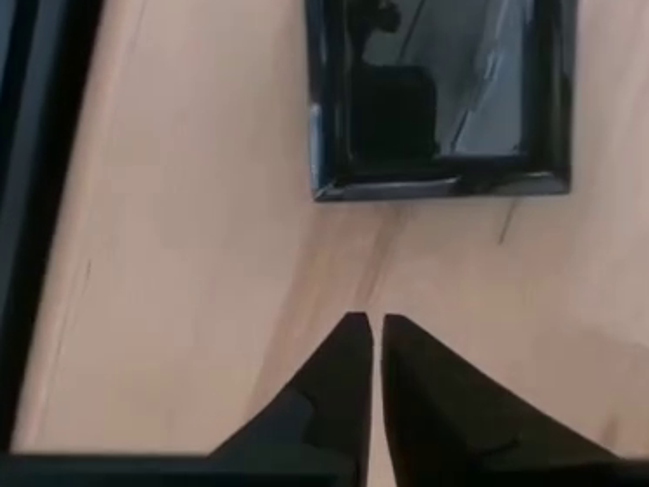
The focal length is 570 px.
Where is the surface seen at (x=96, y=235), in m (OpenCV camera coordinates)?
(-0.069, -0.002, 0.171)

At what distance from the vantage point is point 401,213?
0.160 m

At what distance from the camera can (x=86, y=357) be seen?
178 mm

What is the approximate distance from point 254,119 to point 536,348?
10.4 cm

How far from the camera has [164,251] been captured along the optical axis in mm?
169

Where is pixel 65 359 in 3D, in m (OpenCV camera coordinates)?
(-0.083, 0.037, 0.180)

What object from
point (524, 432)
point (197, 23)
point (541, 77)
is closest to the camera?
point (524, 432)

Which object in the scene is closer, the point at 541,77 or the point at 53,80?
the point at 541,77

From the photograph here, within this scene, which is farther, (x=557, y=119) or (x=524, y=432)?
(x=557, y=119)

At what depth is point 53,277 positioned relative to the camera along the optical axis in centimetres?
17.7

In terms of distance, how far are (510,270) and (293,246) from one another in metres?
0.063

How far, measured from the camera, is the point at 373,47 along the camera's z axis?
0.139m

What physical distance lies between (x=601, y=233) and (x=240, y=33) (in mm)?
114

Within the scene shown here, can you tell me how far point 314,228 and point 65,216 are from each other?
77mm

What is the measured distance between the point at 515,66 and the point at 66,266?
141mm

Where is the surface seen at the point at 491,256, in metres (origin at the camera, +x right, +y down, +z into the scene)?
(0.047, 0.004, 0.160)

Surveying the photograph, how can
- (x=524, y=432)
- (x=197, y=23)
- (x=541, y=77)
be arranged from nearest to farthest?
(x=524, y=432)
(x=541, y=77)
(x=197, y=23)

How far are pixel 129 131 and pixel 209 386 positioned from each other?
81 mm

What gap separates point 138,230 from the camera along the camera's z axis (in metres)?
0.169

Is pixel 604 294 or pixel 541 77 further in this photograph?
pixel 604 294

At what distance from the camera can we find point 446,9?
136 mm

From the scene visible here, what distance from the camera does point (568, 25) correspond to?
133mm

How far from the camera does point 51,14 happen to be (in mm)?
158
